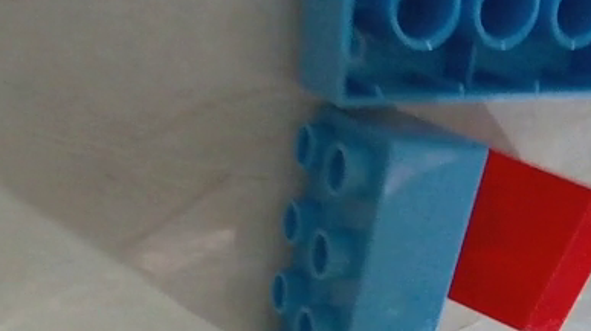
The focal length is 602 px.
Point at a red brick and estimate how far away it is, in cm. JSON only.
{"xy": [530, 258], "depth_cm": 11.9}
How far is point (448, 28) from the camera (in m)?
0.101
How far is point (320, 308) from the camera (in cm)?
11.4
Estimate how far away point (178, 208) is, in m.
0.123
